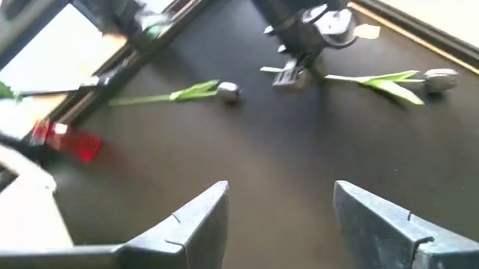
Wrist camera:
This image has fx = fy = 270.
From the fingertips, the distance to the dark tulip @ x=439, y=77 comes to 434 mm.
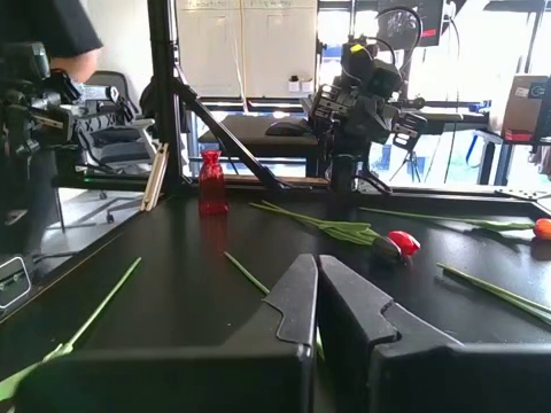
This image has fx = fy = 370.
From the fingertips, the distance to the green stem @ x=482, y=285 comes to 423 mm.
